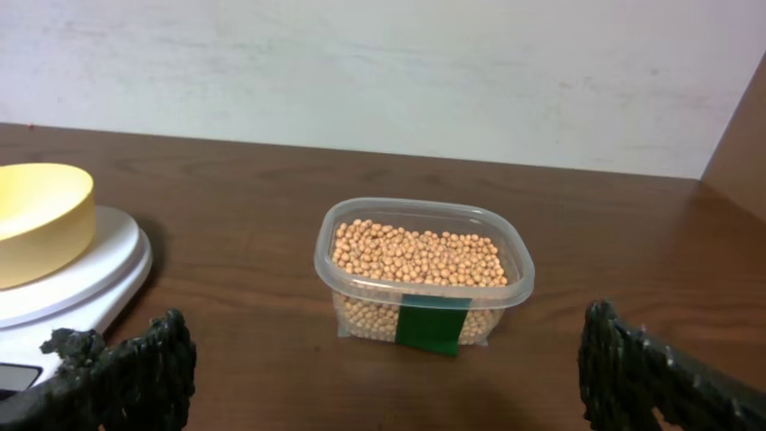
If the camera stays put, does the pale-yellow bowl at (46,189) need to go right or left to end up horizontally centred?
A: left B: right

B

Is the white scale at (76,299) located at a straight-line distance greater than 20 cm from the gripper's fingertips?
A: No B: Yes

B

Direction in the image for moving the pale-yellow bowl at (46,189) to the white scale at (76,299)? Choose up or down.
A: up B: down

B

